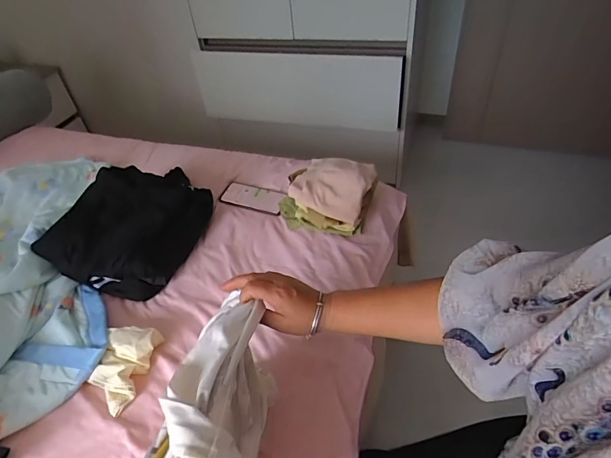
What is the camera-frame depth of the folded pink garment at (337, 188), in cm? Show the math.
Opposite edges: (289, 183), (361, 209)
Real size across the view ≈ 16.9 cm
Apparent size = √((361 − 289)² + (209 − 183)²) = 77 px
Focal length ≈ 400 px
Depth = focal length × real size / apparent size = 400 × 16.9 / 77 = 87.8 cm
